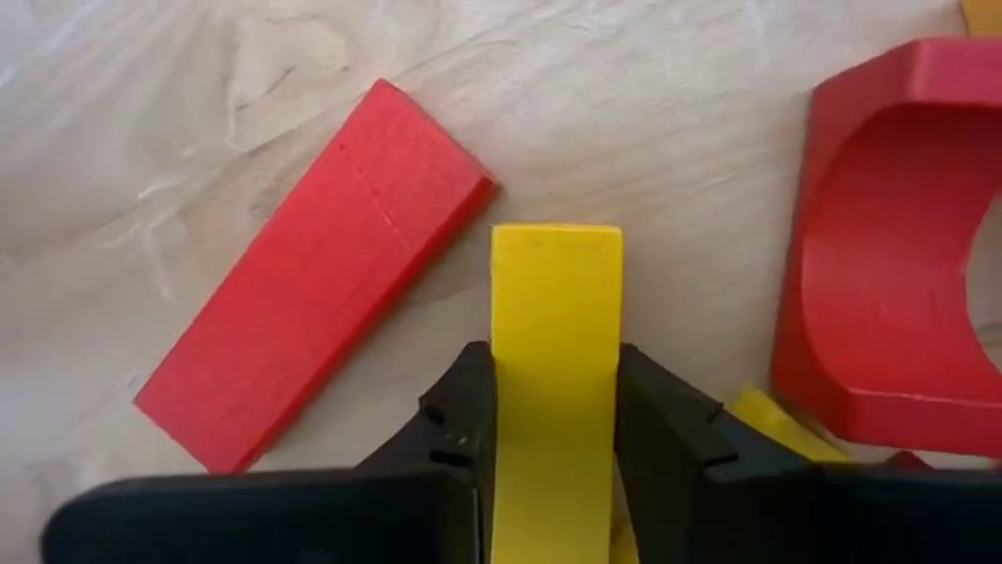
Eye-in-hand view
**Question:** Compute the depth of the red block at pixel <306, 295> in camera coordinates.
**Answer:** 10.1 cm

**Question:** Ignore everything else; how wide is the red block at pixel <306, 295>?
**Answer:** 2.9 cm

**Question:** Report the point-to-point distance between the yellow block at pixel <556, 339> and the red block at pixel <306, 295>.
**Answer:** 5.1 cm

